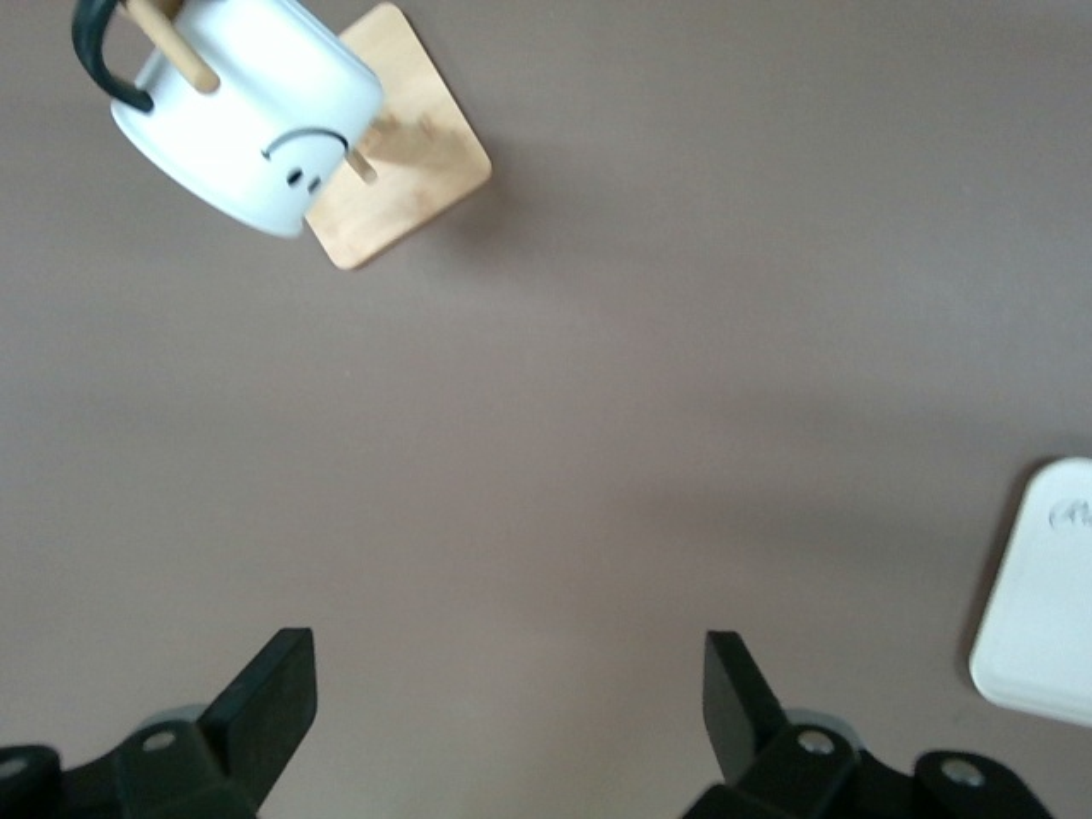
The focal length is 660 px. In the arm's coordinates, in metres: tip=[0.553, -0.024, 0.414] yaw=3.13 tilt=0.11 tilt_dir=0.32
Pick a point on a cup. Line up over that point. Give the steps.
Cup: at (256, 145)
Spot straight below the gripper: (590, 427)
Offset right in the image ~ -0.132 m
Offset up in the image ~ 0.167 m
Image right, in the arm's axes = (cos(yaw), sin(yaw)) = (cos(3.13), sin(3.13)) = (-1.000, 0.012)
Image up, in the arm's axes = (-sin(yaw), cos(yaw)) = (-0.012, -1.000)
Move = offset right * image right + offset up * image up = -0.132 * (-1.000, 0.012) + 0.167 * (-0.012, -1.000) = (0.130, -0.169) m
New position = tip + move = (0.553, -0.024) + (0.130, -0.169) = (0.683, -0.193) m
Distance to move = sqrt(0.130**2 + (-0.169)**2) = 0.213 m
Lined up to begin with (within 0.02 m)? 0.213 >= 0.02, so no
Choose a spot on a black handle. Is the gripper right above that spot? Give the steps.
Black handle: at (92, 29)
Spot straight below the gripper: (590, 427)
Offset right in the image ~ -0.172 m
Offset up in the image ~ 0.202 m
Image right, in the arm's axes = (cos(yaw), sin(yaw)) = (cos(3.13), sin(3.13)) = (-1.000, 0.012)
Image up, in the arm's axes = (-sin(yaw), cos(yaw)) = (-0.012, -1.000)
Move = offset right * image right + offset up * image up = -0.172 * (-1.000, 0.012) + 0.202 * (-0.012, -1.000) = (0.170, -0.204) m
New position = tip + move = (0.553, -0.024) + (0.170, -0.204) = (0.723, -0.228) m
Distance to move = sqrt(0.170**2 + (-0.204)**2) = 0.266 m
Lined up (within 0.02 m)? 0.266 >= 0.02, so no
